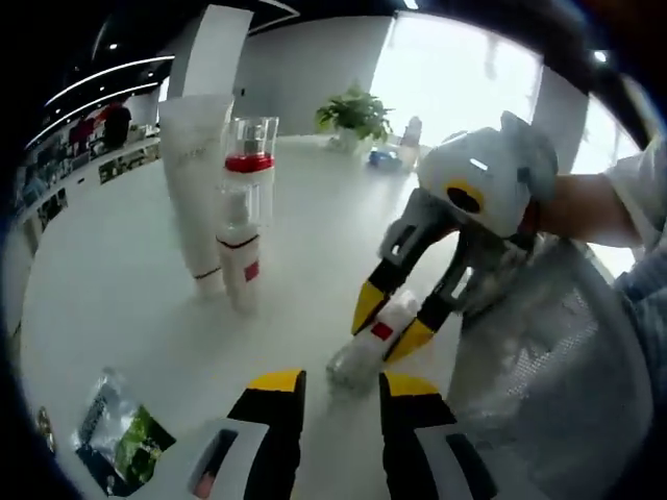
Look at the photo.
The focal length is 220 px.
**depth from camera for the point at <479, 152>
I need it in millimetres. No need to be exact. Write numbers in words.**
Eighty-nine millimetres

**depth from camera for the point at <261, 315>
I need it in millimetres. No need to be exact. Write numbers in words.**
One hundred ninety-seven millimetres

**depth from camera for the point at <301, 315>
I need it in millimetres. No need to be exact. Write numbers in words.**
Two hundred seven millimetres

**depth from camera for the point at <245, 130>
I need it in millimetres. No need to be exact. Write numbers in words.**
One hundred forty-one millimetres

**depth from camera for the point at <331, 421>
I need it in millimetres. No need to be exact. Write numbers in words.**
One hundred thirty-six millimetres

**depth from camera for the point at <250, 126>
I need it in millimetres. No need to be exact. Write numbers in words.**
One hundred forty-one millimetres

